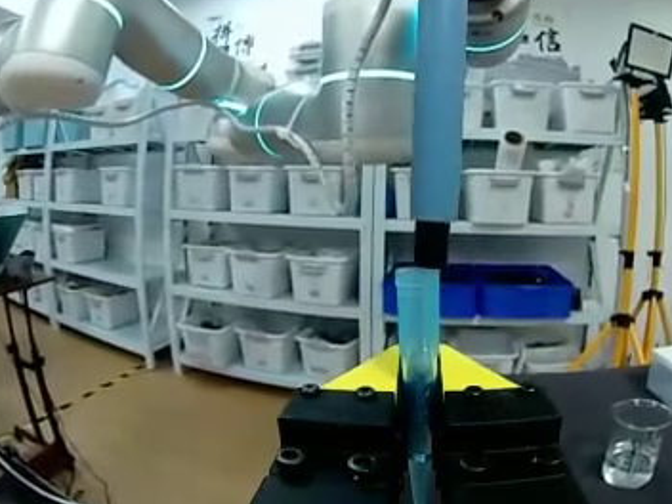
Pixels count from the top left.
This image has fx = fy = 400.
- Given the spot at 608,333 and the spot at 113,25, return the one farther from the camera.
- the spot at 608,333
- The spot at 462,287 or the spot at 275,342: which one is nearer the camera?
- the spot at 462,287
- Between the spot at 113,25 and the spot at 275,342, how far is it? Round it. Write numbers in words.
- one hundred eighty-four centimetres
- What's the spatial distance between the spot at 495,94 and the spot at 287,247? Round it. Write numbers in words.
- one hundred forty centimetres
